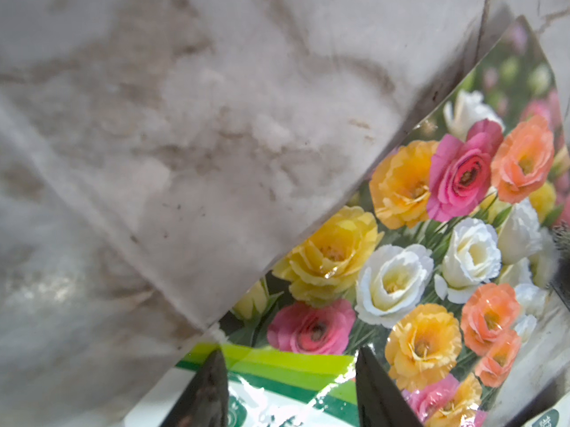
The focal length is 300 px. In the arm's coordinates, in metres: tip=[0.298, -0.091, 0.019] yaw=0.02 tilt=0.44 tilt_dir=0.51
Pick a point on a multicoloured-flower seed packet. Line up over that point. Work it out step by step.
Multicoloured-flower seed packet: at (424, 239)
Where the gripper would land: (292, 364)
Offset right in the image: about 0.048 m
Offset up in the image: about 0.033 m
Image right, in the arm's axes = (cos(yaw), sin(yaw)) = (cos(0.02), sin(0.02)) = (1.000, 0.020)
Image up, in the arm's axes = (-sin(yaw), cos(yaw)) = (-0.020, 1.000)
Move = offset right * image right + offset up * image up = 0.048 * (1.000, 0.020) + 0.033 * (-0.020, 1.000) = (0.047, 0.034) m
Goal = tip + move = (0.298, -0.091) + (0.047, 0.034) = (0.345, -0.057) m
Distance to move = sqrt(0.047^2 + 0.034^2) = 0.058 m
Lined up to begin with (within 0.02 m)? 0.058 >= 0.02, so no
